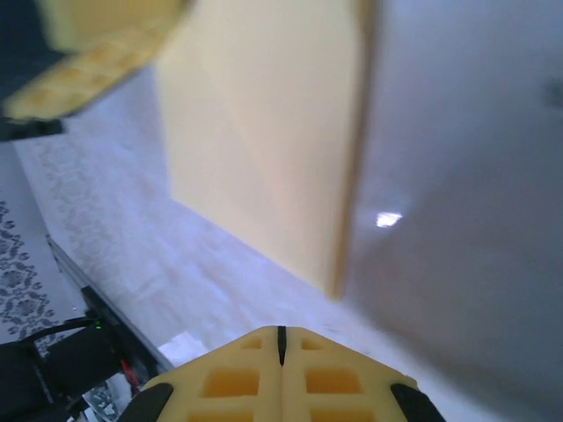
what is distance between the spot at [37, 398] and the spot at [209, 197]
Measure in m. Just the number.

0.308

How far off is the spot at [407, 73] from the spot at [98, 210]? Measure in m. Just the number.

0.265

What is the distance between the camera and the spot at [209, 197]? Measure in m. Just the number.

0.137

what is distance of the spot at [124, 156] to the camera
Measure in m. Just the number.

0.189

